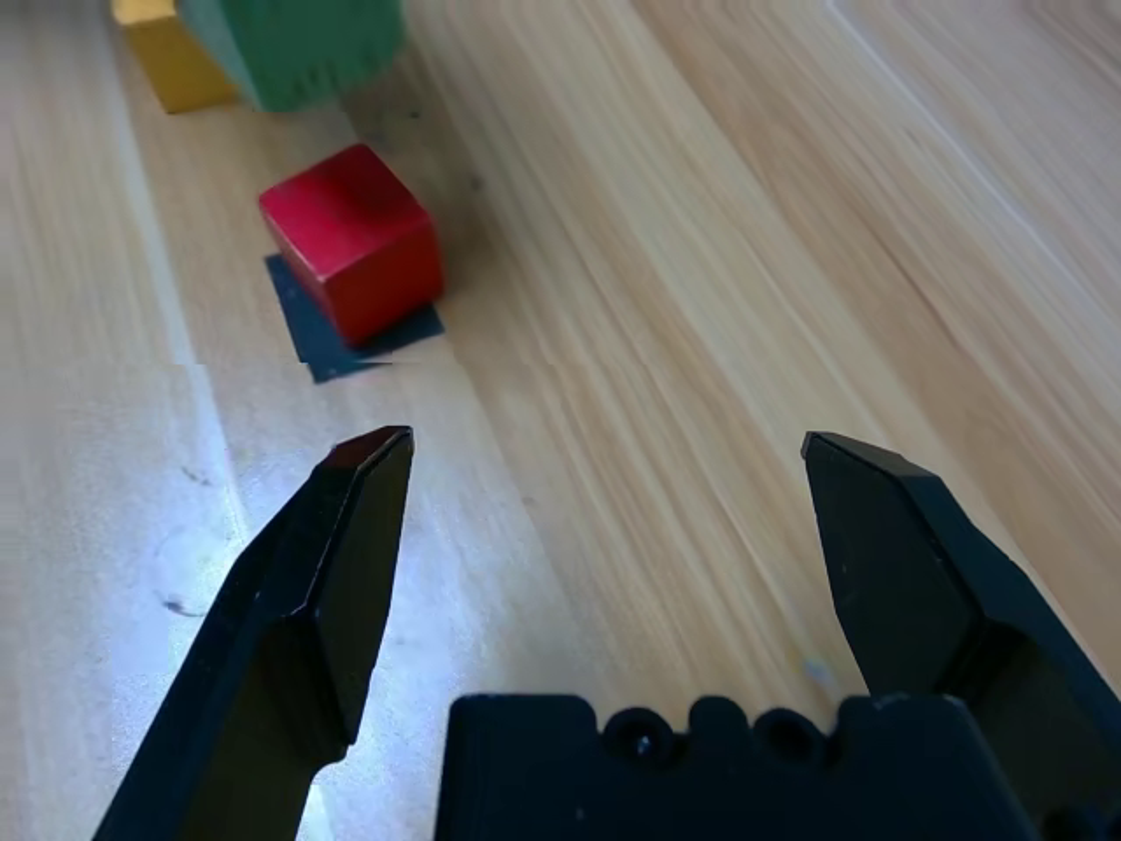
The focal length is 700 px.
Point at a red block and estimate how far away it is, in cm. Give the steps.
Location: (356, 237)
Opposite edges: (314, 166), (404, 314)
Apparent size = sqrt((404 - 314)^2 + (314 - 166)^2) = 173 px
Physical size ≈ 5.3 cm
Depth = focal length * physical size / apparent size = 700 * 5.3 / 173 = 21.4 cm
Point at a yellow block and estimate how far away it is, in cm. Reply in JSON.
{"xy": [188, 83], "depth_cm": 27.0}
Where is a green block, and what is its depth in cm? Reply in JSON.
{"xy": [289, 53], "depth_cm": 15.3}
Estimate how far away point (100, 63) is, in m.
0.29
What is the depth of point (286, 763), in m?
0.08
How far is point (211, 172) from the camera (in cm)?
26.7
